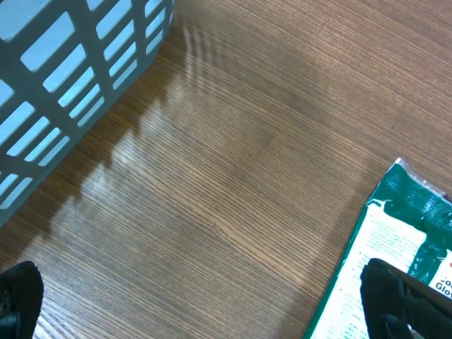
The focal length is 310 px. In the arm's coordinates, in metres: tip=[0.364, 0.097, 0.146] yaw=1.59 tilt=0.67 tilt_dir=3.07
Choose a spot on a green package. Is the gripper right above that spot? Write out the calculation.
Green package: at (418, 231)
Where the gripper would land: (187, 251)
Offset right in the picture ≈ 0.194 m
Offset up in the picture ≈ 0.017 m
Picture right, in the arm's axes = (cos(yaw), sin(yaw)) = (cos(1.59), sin(1.59)) = (-0.019, 1.000)
Picture up, in the arm's axes = (-sin(yaw), cos(yaw)) = (-1.000, -0.019)
Move = offset right × picture right + offset up × picture up = 0.194 × (-0.019, 1.000) + 0.017 × (-1.000, -0.019) = (-0.021, 0.194) m
Goal = tip + move = (0.364, 0.097) + (-0.021, 0.194) = (0.343, 0.291) m
Length of the move = √((-0.021)² + 0.194²) = 0.195 m
Lined up (within 0.02 m)? 0.195 ≥ 0.02, so no
